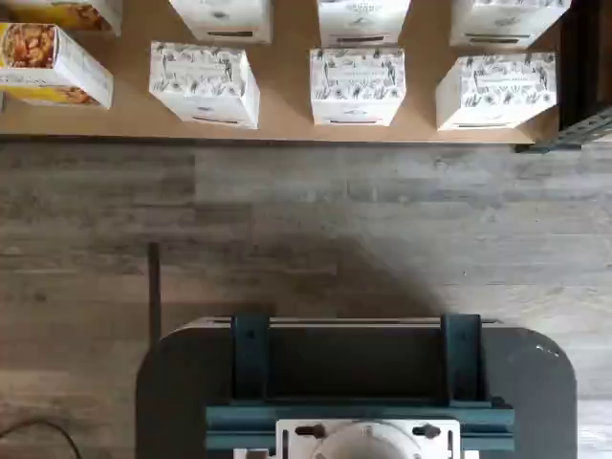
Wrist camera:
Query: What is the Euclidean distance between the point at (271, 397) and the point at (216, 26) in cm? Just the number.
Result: 57.4
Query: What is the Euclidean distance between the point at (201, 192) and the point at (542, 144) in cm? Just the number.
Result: 57.6
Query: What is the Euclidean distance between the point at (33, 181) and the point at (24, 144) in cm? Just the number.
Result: 6.7
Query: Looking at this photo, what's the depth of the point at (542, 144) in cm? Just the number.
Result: 92.7
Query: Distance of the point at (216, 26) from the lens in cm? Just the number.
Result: 89.5
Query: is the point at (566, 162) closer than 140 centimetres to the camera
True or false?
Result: True.
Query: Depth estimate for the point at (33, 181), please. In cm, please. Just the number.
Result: 102.5
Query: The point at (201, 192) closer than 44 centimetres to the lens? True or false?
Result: False.
